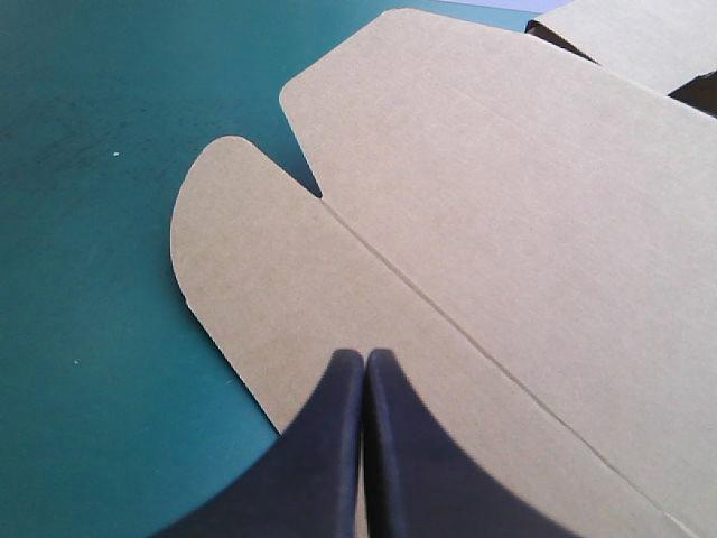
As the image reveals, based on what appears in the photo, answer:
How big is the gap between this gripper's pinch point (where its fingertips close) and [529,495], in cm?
13.0

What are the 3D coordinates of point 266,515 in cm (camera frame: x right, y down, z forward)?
(-1.0, 3.1, 6.3)

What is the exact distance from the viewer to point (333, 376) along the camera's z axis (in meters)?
0.103

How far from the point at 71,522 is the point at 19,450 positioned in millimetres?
46

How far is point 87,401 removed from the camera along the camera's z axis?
27.4cm

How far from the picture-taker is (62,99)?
465mm

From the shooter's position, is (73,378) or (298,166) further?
(298,166)

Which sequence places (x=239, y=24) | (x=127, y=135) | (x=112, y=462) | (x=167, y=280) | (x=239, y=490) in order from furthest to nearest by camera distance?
(x=239, y=24), (x=127, y=135), (x=167, y=280), (x=112, y=462), (x=239, y=490)

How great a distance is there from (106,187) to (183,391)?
0.594 ft

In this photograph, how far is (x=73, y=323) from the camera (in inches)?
12.11

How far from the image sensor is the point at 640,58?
0.361m

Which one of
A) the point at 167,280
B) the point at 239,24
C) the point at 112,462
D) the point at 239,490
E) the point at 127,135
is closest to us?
the point at 239,490

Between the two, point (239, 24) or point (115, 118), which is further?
point (239, 24)

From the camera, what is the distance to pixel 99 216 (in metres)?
0.370

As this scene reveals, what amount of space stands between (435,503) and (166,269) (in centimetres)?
30.0

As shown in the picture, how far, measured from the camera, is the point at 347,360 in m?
0.111

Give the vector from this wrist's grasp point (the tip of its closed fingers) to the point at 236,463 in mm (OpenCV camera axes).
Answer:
(-56, 69, 133)

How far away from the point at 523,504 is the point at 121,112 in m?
0.462

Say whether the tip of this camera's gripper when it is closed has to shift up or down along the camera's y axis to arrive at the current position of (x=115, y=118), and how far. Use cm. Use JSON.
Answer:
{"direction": "up", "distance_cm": 13.3}

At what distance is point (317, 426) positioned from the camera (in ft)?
0.282

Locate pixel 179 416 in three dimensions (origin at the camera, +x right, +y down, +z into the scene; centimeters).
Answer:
(-8.6, 8.4, 27.1)

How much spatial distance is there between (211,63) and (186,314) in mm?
295

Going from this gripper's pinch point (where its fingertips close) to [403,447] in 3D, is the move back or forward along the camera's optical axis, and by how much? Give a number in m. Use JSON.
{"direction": "back", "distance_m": 0.042}

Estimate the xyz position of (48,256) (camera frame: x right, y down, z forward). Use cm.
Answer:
(-18.9, 0.8, 34.3)

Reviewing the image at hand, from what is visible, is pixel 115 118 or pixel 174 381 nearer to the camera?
pixel 174 381

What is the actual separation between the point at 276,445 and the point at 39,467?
0.225 m

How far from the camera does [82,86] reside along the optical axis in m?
0.479
